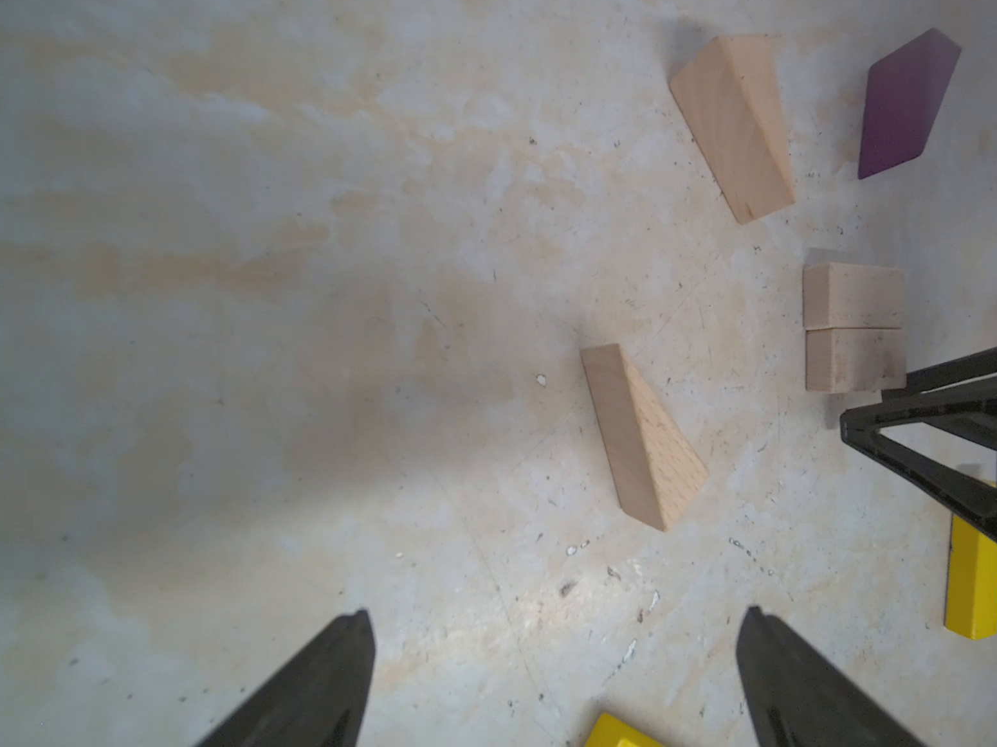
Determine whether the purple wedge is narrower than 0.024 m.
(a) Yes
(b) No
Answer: (b)
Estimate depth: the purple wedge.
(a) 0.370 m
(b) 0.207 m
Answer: (b)
